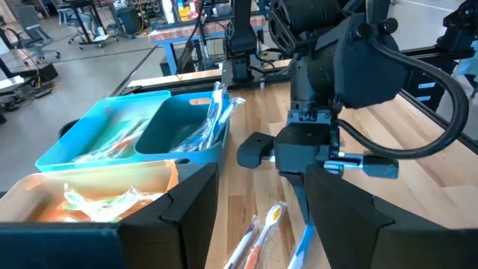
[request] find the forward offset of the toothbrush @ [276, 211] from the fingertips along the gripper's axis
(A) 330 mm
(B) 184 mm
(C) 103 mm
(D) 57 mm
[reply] B
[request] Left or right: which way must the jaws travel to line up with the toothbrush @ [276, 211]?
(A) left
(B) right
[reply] B
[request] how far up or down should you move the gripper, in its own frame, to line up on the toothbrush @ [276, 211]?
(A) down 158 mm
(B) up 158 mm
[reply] A
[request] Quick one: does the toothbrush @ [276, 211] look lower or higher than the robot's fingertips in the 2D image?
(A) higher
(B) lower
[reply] B
